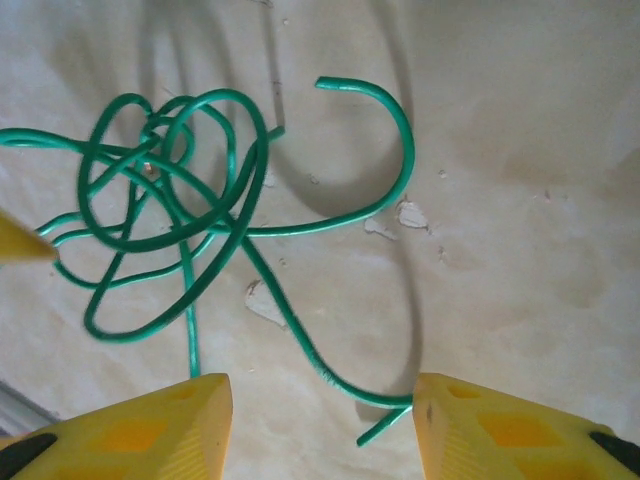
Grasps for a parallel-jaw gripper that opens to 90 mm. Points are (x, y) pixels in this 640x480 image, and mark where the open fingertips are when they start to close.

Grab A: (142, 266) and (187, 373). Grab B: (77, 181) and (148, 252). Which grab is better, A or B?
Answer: A

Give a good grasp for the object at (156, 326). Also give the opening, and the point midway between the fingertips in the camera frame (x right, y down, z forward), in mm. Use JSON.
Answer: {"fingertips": [[106, 216], [328, 272]], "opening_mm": 86, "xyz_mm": [-37, -1, 126]}

